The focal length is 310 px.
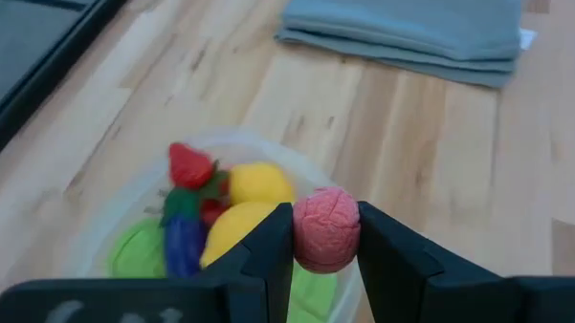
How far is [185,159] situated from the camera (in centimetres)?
21.8

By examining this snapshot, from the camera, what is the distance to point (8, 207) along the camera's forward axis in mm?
285

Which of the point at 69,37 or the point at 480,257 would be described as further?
the point at 69,37

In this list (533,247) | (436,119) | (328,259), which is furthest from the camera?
(436,119)

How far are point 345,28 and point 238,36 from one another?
0.400 ft

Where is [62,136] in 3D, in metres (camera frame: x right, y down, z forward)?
(-0.228, -0.026, 0.317)

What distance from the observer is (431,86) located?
0.289 meters

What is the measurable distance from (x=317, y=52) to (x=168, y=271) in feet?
0.823

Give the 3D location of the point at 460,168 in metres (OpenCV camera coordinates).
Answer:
(0.141, 0.006, 0.248)

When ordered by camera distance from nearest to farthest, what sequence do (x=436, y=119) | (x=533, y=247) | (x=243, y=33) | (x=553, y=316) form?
(x=553, y=316), (x=533, y=247), (x=436, y=119), (x=243, y=33)

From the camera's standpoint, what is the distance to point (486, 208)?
231mm

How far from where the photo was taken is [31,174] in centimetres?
29.9

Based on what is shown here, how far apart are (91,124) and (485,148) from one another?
373mm

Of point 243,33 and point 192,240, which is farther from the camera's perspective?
point 243,33

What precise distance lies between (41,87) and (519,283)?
43.5cm

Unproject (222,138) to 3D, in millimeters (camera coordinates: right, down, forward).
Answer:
(-50, -18, 239)

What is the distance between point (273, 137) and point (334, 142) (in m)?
0.056

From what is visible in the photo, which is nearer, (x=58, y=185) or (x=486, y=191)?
(x=486, y=191)

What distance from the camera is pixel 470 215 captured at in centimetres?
23.1

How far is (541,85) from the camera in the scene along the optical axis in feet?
0.899

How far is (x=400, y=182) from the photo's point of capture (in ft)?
0.819

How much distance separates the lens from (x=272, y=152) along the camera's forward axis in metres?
0.226

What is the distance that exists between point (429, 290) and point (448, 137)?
0.240m
